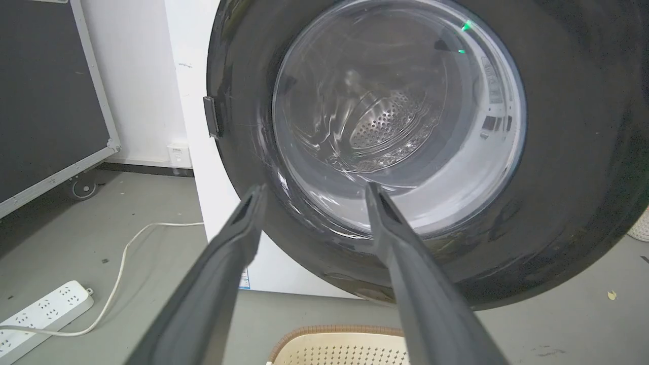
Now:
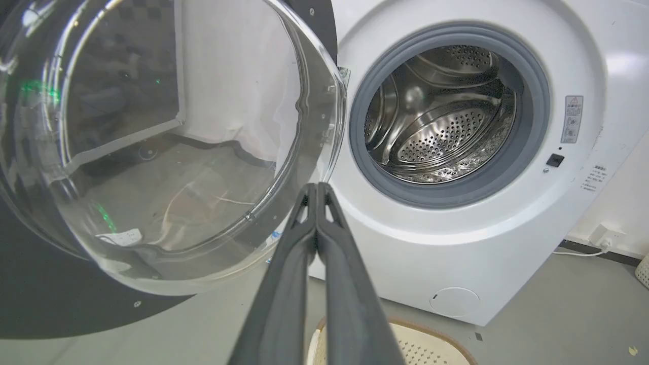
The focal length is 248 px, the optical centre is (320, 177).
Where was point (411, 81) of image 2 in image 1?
[345, 64]
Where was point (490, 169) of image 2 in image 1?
[432, 144]
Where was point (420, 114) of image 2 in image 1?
[362, 97]
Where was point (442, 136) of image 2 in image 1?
[389, 115]
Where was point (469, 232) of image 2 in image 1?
[424, 215]
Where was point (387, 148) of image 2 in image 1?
[336, 138]
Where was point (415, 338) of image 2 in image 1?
[384, 341]
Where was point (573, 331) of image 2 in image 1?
[552, 287]
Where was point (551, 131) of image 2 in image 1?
[484, 92]
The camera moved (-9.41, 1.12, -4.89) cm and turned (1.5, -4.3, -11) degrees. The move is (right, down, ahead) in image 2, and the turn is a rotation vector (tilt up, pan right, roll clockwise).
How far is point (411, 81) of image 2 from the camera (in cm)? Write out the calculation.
Same point in image 1: (345, 64)
Lens distortion: small
Corrected for the turn = (345, 64) rotated by (-1.5, 4.3, 11) degrees = (384, 79)
Parallax in x = 384 - 411 = -27 px
Pixels from centre = 384 - 320 = 64 px
Depth = (focal length · move right - pixels from centre · move ahead) / parallax = (248 · (-9.41) - 64 · (-4.89)) / (-27) = (-2333.68 - (-312.96)) / (-27) = -2020.72 / (-27) = 74.8 cm
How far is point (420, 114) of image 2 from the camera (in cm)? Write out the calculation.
Same point in image 1: (362, 97)
Lens distortion: small
Corrected for the turn = (362, 97) rotated by (-1.5, 4.3, 11) degrees = (395, 114)
Parallax in x = 395 - 420 = -25 px
Pixels from centre = 395 - 320 = 75 px
Depth = (focal length · move right - pixels from centre · move ahead) / parallax = (248 · (-9.41) - 75 · (-4.89)) / (-25) = (-2333.68 - (-366.75)) / (-25) = -1966.93 / (-25) = 78.7 cm
